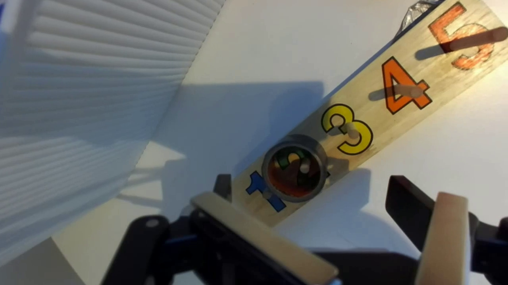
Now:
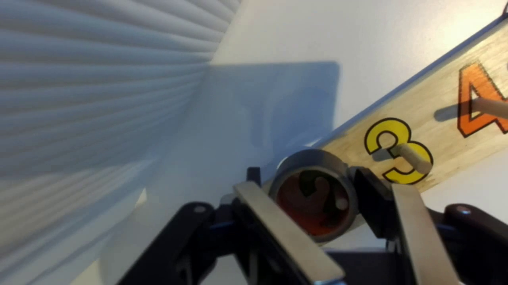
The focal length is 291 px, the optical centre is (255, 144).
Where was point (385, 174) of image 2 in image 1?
[339, 147]
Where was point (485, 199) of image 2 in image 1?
[415, 162]
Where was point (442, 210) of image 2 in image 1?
[384, 173]
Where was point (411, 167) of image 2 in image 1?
[357, 140]
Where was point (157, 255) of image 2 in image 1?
on the gripper
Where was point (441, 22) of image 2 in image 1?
[366, 32]
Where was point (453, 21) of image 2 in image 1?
[375, 30]
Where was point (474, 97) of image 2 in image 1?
[394, 84]
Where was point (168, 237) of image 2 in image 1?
on the gripper
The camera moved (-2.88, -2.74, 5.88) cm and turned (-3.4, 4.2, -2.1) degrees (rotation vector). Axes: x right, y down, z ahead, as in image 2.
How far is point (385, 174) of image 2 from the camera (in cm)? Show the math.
Same point in image 1: (339, 147)
Lens distortion: small
Without the rotation = (339, 147) rotated by (3.4, -4.2, 2.1) degrees = (317, 132)
Shift in x = 317 - 385 = -68 px
Pixels from centre = 317 - 255 = 62 px
Depth = (focal length * move right - pixels from centre * move ahead) / shift = (291 * (-2.88) - 62 * 5.88) / (-68) = (-838.08 - 364.56) / (-68) = -1202.64 / (-68) = 17.7 cm
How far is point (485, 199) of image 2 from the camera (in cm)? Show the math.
Same point in image 1: (415, 162)
Lens distortion: small
Without the rotation = (415, 162) rotated by (3.4, -4.2, 2.1) degrees = (387, 150)
Shift in x = 387 - 485 = -98 px
Pixels from centre = 387 - 255 = 132 px
Depth = (focal length * move right - pixels from centre * move ahead) / shift = (291 * (-2.88) - 132 * 5.88) / (-98) = (-838.08 - 776.16) / (-98) = -1614.24 / (-98) = 16.5 cm
